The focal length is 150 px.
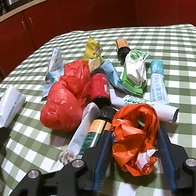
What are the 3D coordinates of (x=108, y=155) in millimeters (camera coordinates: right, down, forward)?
(6, 39, 99)

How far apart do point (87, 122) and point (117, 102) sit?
4.7 cm

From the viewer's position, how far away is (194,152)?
0.360 feet

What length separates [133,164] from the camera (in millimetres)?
102

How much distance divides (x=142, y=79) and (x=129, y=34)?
0.738ft

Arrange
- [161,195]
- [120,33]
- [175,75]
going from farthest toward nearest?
[120,33], [175,75], [161,195]

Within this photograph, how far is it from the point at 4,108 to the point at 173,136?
0.224 m

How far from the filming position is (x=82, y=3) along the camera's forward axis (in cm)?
128.6

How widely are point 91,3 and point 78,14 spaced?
0.199 meters

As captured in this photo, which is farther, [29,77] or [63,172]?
[29,77]

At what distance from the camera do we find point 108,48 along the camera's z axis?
31.6 centimetres

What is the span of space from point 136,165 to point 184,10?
6.165ft

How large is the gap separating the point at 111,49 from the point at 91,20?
4.362ft

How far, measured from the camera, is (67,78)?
0.565 feet

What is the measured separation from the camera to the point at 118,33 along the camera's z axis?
1.256ft

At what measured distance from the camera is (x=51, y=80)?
0.774 feet

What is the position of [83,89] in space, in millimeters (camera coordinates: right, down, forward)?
(-17, -9, 178)

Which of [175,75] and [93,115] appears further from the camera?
[175,75]

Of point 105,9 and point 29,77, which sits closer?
point 29,77

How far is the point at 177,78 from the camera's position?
0.188 meters

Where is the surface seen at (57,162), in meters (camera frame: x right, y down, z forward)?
(-0.044, 0.064, 0.145)

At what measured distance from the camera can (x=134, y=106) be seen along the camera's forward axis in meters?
0.119

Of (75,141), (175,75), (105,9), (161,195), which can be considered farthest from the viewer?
(105,9)
